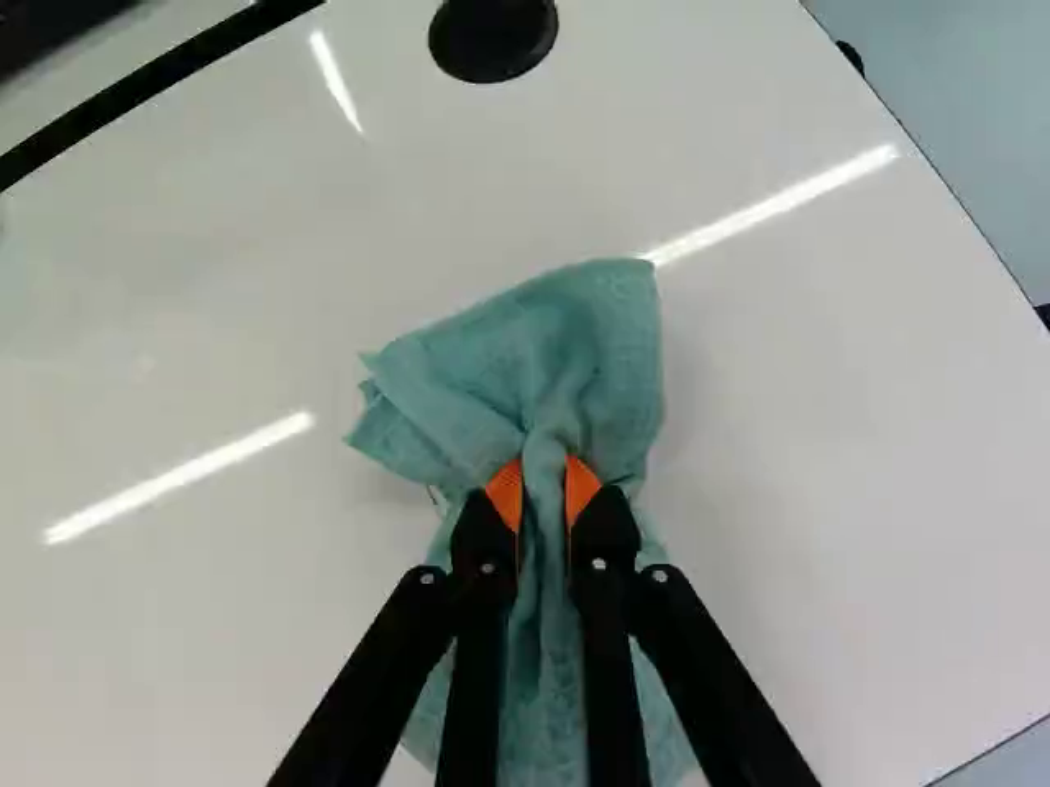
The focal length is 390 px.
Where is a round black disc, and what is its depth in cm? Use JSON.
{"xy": [493, 36], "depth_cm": 25.9}
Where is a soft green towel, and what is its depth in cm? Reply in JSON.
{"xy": [604, 336], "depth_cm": 14.6}
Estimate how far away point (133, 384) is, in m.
0.246
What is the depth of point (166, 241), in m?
0.260
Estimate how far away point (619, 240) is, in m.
0.231
